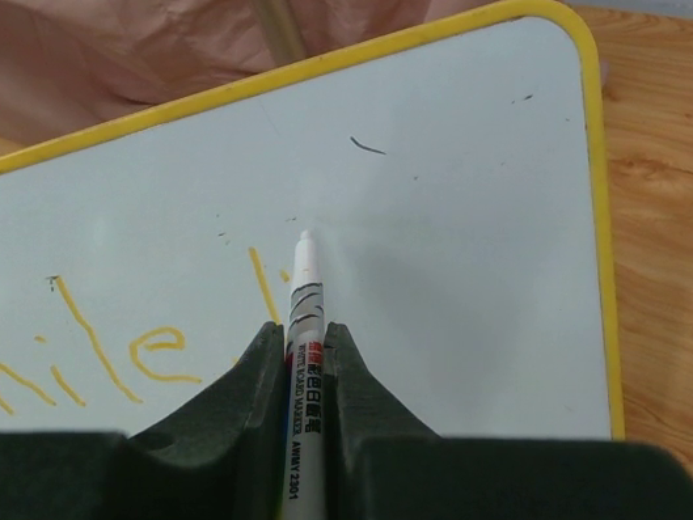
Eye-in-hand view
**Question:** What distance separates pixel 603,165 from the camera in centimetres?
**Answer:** Pixel 603,165 sits about 19.5 cm away.

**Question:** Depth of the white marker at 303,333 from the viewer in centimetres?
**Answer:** Looks like 13.1 cm.

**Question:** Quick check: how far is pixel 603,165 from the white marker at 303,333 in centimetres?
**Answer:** Best guess: 12.7 cm.

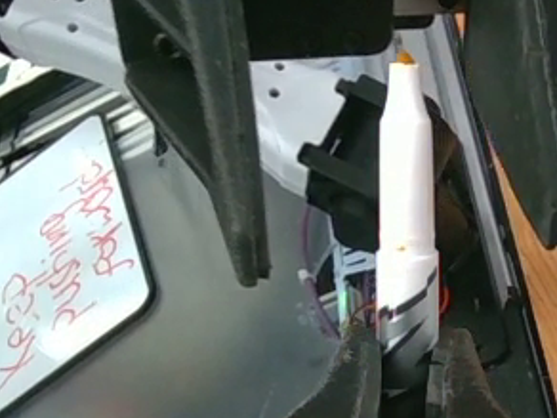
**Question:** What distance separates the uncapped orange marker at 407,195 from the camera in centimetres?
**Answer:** The uncapped orange marker at 407,195 sits about 12.7 cm away.

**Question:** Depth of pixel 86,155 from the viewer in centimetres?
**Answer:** Looks like 87.7 cm.

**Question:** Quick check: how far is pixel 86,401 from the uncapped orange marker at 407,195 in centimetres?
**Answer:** Best guess: 61.5 cm.

